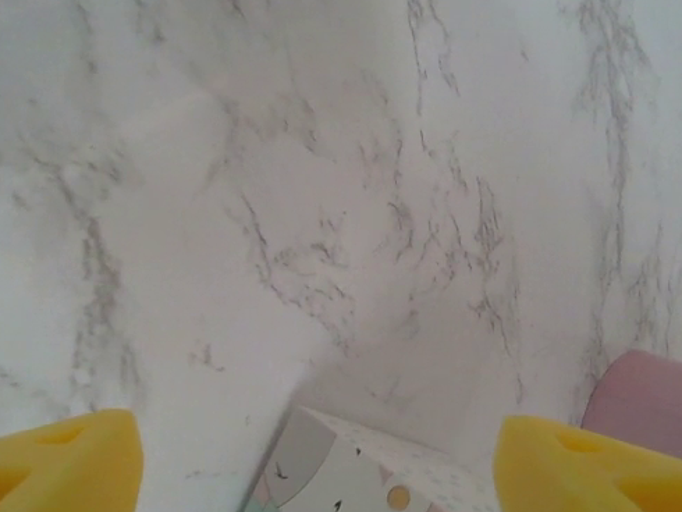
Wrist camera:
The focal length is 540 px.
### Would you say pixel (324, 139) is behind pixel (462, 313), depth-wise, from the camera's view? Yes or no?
no

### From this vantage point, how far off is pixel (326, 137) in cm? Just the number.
21.3

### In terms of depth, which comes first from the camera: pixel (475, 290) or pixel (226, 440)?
pixel (226, 440)

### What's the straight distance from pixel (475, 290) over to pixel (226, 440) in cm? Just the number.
14.2

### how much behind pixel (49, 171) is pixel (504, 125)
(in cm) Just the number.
11.4

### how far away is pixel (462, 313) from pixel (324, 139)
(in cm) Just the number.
11.6

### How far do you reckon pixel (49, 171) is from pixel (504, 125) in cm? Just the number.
20.5

